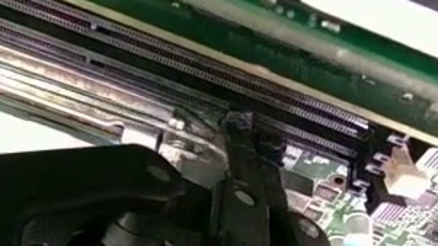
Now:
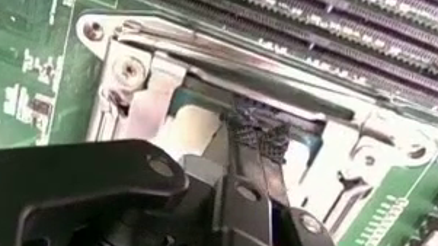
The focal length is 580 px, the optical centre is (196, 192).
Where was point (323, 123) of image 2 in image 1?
[122, 127]
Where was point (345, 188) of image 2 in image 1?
hidden
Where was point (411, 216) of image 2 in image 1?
hidden
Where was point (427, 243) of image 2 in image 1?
hidden
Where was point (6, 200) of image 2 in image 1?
on the gripper
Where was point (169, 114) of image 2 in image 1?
out of view
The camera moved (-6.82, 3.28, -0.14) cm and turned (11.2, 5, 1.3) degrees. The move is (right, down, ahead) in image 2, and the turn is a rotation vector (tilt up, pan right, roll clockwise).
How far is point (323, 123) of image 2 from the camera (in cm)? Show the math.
Same point in image 1: (122, 127)
Lens distortion: small
Without the rotation = (122, 127) rotated by (-11.2, -5, -1.3) degrees = (70, 243)
Shift in x = 70 - 323 = -253 px
Pixels from centre = 70 - 196 = -126 px
Depth = (focal length * move right - pixels from centre * move ahead) / shift = (580 * (-6.82) - (-126) * (-0.14)) / (-253) = (-3955.6 - 17.64) / (-253) = -3973.24 / (-253) = 15.7 cm
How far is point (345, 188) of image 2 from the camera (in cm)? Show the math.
Same point in image 1: hidden, so can't triangulate
Depth by eye: about 16.7 cm
